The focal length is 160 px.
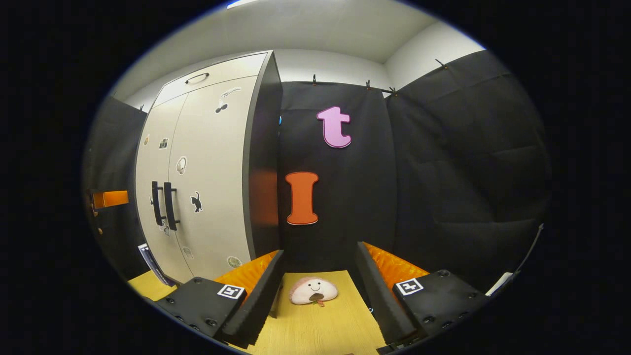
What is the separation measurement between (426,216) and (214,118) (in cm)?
104.7

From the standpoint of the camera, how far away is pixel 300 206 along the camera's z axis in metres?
0.840

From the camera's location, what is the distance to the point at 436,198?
667mm

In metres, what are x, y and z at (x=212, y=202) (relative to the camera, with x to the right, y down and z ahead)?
(-0.248, 0.058, 0.313)

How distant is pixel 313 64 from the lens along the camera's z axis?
1.138 m

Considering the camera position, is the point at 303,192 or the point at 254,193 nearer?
the point at 254,193

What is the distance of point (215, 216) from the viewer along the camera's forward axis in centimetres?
31.3

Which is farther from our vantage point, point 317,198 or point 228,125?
point 317,198

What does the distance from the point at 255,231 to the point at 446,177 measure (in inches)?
35.23

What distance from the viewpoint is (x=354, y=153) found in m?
0.906

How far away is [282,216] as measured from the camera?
816mm

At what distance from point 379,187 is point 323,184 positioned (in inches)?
13.70

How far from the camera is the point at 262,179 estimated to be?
16.90 inches

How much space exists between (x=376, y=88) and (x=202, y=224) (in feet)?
4.871

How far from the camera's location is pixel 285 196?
0.830 metres

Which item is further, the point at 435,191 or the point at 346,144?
the point at 346,144

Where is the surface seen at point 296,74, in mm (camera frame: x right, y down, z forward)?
(-173, -1078, 1078)
